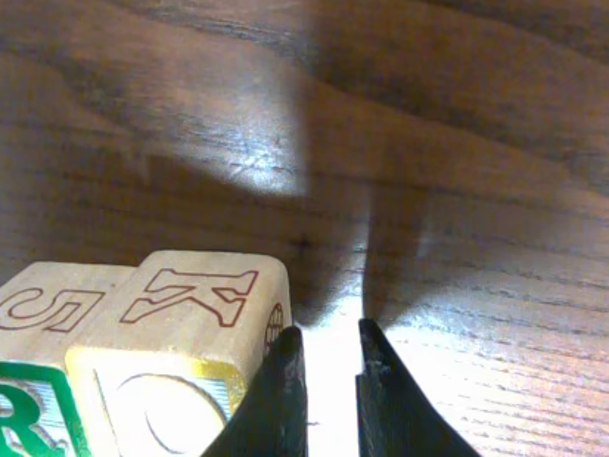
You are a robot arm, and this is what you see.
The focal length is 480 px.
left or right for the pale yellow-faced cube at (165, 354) left
